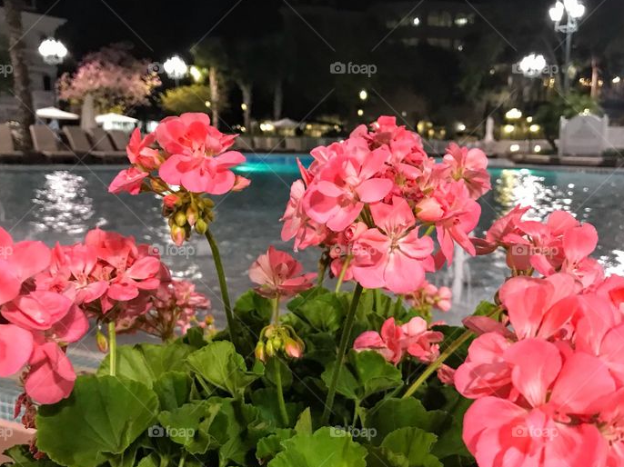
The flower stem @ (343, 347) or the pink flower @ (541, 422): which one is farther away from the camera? The more distant is the flower stem.
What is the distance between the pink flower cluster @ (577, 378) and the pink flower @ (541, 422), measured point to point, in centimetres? The distance is about 2.1 cm.
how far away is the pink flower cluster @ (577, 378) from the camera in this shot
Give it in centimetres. It's 32.9 cm away.
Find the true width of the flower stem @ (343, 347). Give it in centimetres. About 0.5 cm.
